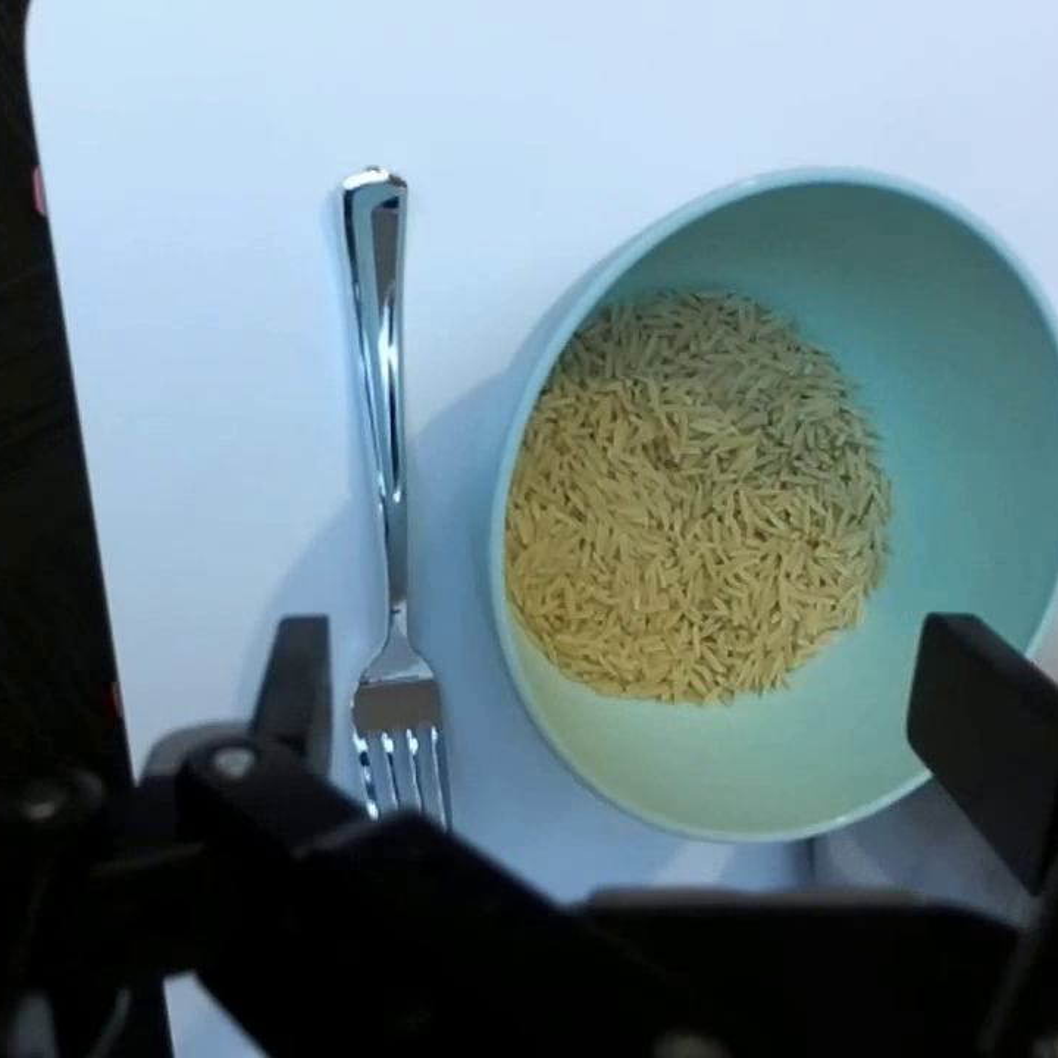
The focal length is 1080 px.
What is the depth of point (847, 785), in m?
0.27
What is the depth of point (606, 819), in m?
0.32
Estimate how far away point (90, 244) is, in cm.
25.3
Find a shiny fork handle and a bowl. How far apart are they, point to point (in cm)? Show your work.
Shiny fork handle: at (371, 188), depth ~ 26.3 cm
Bowl: at (867, 259), depth ~ 27.4 cm
Difference across the image ~ 12.6 cm
Depth difference = 27.4 - 26.3 = 1.1 cm
Total distance = sqrt(difference across the image**2 + depth difference**2) = sqrt(12.6**2 + 1.1**2) = 12.6 cm
